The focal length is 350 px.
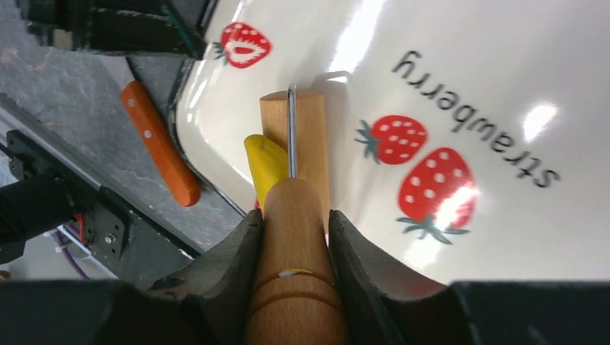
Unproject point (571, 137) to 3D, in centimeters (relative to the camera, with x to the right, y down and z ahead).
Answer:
(13.8, -1.8, 18.0)

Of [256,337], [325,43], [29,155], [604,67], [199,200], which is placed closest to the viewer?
[256,337]

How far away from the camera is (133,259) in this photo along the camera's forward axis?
0.397 meters

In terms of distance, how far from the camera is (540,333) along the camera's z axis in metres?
0.031

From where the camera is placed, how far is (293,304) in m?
0.089

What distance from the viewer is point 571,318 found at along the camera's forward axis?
3.2cm

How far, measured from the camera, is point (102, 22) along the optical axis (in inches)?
7.35

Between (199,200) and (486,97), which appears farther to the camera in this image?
(199,200)

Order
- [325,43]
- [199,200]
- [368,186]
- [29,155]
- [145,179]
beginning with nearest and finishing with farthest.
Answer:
[325,43] → [368,186] → [199,200] → [145,179] → [29,155]

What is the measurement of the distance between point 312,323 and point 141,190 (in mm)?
319

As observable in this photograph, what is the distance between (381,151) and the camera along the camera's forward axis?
22.6cm

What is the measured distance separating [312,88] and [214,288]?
0.592ft

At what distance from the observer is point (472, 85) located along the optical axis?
19.0cm

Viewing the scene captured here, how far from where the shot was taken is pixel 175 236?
35.7 centimetres

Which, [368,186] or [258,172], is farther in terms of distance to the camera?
[368,186]

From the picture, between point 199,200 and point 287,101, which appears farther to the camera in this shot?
point 199,200

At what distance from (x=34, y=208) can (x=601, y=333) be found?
45.1cm

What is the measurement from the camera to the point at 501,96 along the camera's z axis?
7.34 inches

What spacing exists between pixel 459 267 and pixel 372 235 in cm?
6.1

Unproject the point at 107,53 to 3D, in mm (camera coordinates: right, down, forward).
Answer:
(-113, -68, 195)

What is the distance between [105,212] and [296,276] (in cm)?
35.3

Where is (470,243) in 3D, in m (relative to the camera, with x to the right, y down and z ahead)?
(0.107, 0.046, 0.222)
